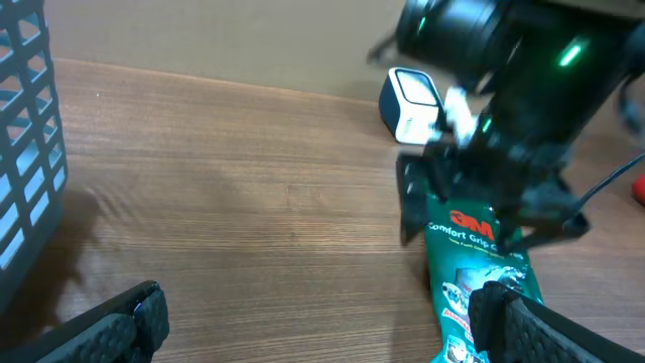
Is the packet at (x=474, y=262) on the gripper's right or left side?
right
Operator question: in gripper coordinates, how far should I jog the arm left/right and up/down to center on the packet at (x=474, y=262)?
right 13.7 cm, then down 12.2 cm
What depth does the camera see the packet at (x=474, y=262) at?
29.4 cm
